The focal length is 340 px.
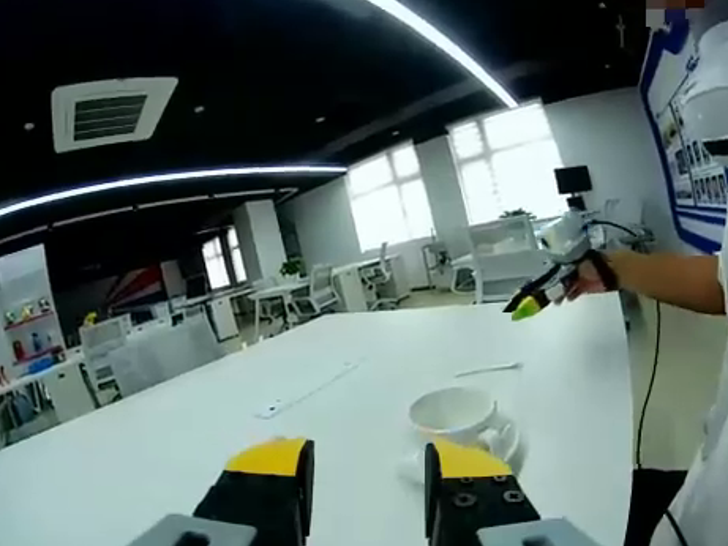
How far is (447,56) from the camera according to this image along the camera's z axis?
2568 millimetres

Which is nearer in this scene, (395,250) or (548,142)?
(548,142)

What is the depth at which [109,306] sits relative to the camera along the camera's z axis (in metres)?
4.185

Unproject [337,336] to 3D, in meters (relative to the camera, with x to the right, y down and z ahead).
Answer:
(-0.085, 0.204, 1.050)

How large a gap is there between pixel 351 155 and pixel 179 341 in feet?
17.034

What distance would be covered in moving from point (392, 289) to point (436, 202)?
1.589m

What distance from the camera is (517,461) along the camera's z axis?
0.981 ft

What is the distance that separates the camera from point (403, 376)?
62.6cm

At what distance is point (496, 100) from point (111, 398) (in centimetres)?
565.9

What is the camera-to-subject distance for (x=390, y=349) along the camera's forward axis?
2.647 feet

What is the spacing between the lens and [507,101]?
376.0 cm

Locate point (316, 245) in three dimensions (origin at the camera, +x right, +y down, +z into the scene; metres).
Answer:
(-0.961, -0.564, 6.753)

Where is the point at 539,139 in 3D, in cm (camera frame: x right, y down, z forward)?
(242.5, -188.5, 392.3)

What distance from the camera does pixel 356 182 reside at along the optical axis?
6266 millimetres

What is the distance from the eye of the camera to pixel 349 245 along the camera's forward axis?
629.0 cm

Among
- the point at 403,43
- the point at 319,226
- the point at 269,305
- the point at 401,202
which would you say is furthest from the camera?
the point at 319,226

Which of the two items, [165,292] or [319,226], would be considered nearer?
[165,292]

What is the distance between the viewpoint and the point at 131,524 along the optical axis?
25.9 centimetres

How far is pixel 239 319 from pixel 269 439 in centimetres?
590.6

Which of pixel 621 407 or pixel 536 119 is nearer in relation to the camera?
pixel 621 407

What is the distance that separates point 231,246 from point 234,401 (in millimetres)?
5741

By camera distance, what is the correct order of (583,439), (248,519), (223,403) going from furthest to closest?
(223,403)
(583,439)
(248,519)

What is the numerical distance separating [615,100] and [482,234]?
3.376 metres
